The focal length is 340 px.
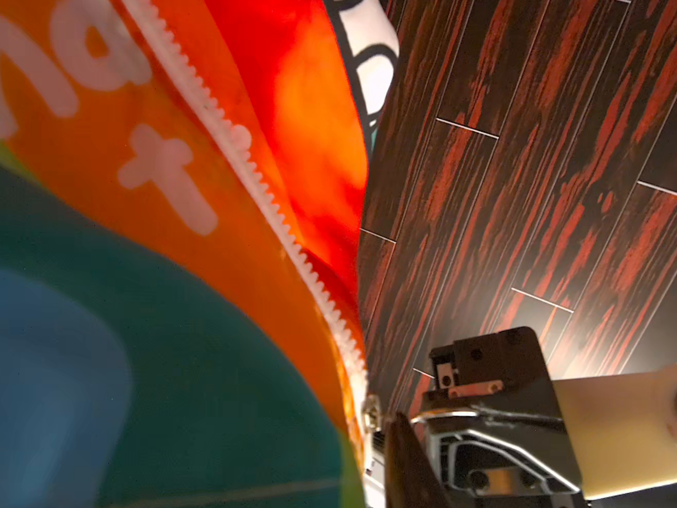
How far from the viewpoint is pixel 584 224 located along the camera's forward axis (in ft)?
1.859

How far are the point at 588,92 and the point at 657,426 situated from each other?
556 millimetres

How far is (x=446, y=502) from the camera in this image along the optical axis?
0.064 metres

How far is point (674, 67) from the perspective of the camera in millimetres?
488

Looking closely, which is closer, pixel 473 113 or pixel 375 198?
pixel 473 113

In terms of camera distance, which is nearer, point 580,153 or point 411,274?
point 580,153

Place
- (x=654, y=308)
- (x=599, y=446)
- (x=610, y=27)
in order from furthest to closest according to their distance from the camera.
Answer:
(x=654, y=308) > (x=610, y=27) > (x=599, y=446)

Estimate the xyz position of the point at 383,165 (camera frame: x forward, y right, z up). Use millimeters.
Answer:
(647, 88, 158)

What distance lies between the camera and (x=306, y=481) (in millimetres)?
69

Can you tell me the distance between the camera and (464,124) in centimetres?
58.9

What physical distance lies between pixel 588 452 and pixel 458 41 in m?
0.592

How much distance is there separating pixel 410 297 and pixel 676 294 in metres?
0.436

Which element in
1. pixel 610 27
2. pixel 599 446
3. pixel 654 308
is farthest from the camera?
pixel 654 308

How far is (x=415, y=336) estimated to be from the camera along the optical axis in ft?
2.321

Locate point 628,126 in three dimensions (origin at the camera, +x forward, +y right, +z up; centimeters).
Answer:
(52.0, 46.0, 19.0)

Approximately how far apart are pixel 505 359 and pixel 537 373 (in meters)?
0.017

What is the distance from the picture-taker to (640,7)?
1.594ft

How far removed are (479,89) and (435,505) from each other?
0.632 metres

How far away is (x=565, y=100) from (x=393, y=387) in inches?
23.57

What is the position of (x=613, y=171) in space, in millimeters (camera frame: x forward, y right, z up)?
(538, 448, 126)

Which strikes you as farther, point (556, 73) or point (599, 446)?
point (556, 73)

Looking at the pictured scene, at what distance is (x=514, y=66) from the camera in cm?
54.8

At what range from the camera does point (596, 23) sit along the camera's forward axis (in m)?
0.505
